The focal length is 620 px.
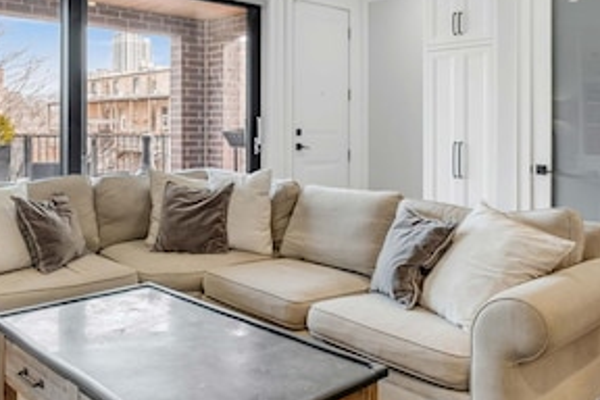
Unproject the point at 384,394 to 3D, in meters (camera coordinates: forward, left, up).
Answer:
(2.33, -0.29, -0.67)

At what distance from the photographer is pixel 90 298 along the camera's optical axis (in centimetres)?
239

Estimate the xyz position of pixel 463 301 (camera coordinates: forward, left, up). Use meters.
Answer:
(2.30, -0.58, -0.34)

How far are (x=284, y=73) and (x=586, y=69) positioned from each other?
247cm

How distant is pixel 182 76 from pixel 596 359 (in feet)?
12.0

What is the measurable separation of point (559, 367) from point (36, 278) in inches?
87.6

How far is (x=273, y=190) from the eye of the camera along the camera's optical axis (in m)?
3.63

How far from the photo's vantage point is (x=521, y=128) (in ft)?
13.1

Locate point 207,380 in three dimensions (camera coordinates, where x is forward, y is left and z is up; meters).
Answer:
(1.69, 0.25, -0.46)

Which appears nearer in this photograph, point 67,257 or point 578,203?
point 67,257

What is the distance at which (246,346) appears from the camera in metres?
1.92

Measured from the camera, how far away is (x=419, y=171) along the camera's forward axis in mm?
5829

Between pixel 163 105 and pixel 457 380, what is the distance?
343cm

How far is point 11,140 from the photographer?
3.94 meters

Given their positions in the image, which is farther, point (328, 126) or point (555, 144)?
point (328, 126)

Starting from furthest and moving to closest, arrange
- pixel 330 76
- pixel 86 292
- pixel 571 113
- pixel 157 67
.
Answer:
pixel 330 76, pixel 157 67, pixel 571 113, pixel 86 292

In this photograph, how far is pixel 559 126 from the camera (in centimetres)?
388

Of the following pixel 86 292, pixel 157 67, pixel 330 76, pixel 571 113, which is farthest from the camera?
pixel 330 76

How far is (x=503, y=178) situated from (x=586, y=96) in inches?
28.7

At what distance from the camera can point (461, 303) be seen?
2.30 m

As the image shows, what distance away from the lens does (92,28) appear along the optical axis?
4204mm

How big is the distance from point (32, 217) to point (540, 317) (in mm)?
2381
